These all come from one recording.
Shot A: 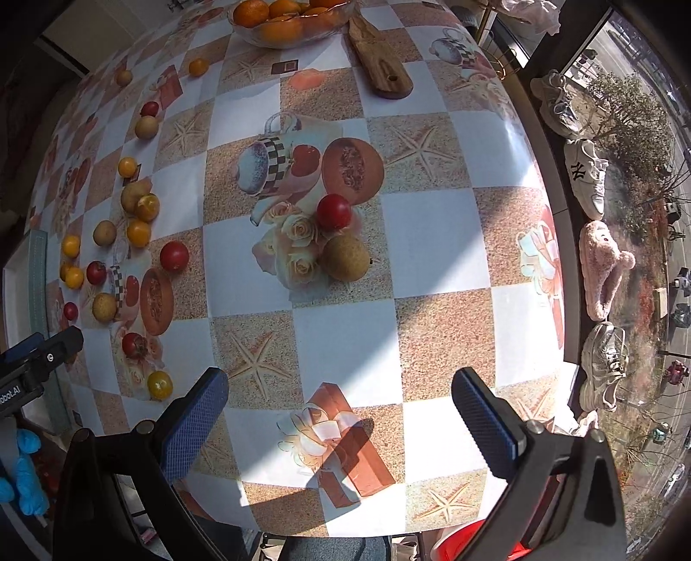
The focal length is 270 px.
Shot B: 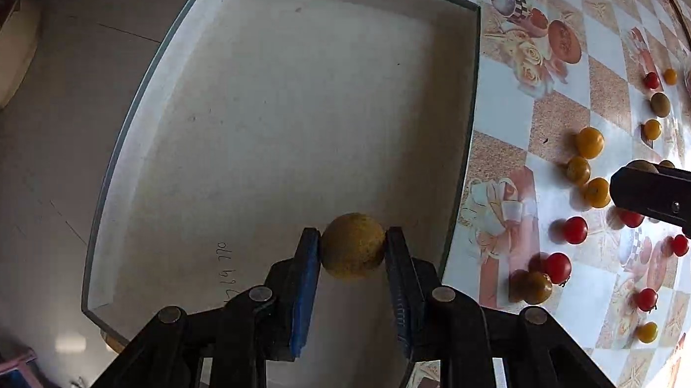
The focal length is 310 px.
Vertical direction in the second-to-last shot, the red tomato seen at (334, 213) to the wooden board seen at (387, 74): up.
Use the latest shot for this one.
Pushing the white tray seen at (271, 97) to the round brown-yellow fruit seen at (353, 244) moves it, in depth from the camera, closer
